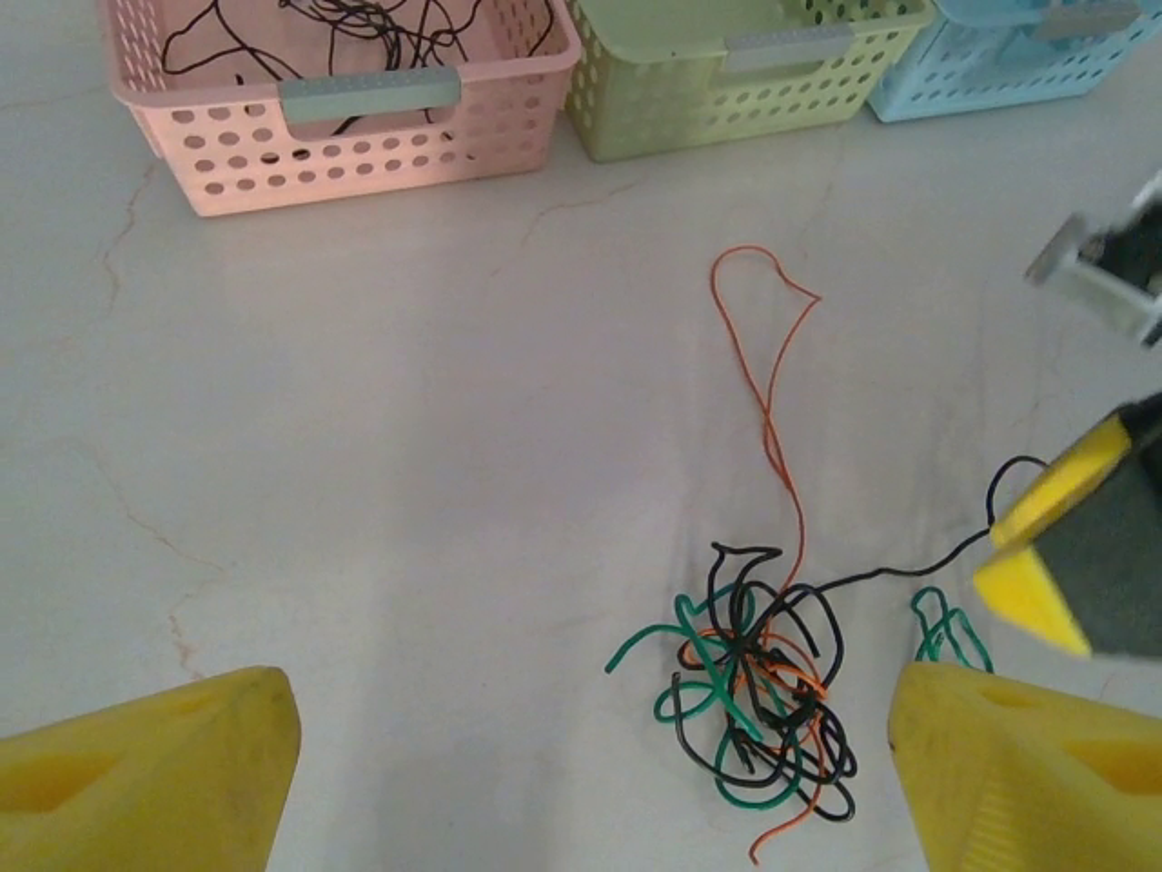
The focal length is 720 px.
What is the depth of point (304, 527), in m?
0.31
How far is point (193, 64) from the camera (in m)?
0.40
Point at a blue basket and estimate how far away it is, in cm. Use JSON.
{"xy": [990, 53], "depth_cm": 43.7}
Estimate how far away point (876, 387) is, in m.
0.39
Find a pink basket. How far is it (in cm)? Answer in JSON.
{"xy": [469, 118], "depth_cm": 35.7}
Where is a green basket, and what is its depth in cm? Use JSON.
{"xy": [676, 73], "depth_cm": 36.7}
